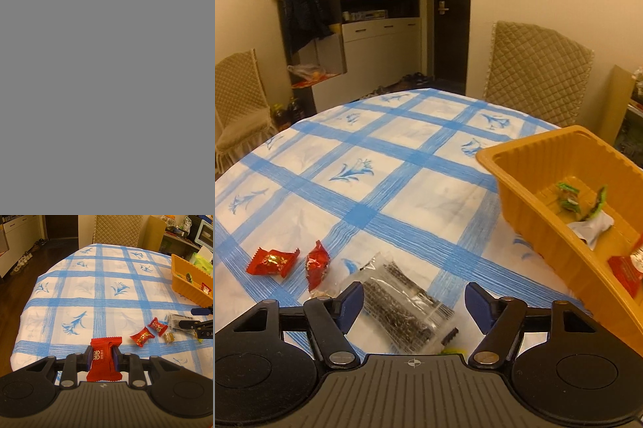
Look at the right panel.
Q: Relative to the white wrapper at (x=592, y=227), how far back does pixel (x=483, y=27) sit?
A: 75 cm.
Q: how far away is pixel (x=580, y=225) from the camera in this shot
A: Estimated at 20 cm.
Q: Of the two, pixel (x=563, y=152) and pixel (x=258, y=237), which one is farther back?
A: That's pixel (x=563, y=152).
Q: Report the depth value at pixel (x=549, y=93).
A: Maybe 85 cm.
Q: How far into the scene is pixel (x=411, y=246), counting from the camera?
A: Close to 22 cm.
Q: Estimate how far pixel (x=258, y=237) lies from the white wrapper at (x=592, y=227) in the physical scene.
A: About 35 cm.
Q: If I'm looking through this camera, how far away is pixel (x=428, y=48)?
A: The depth is 257 cm.
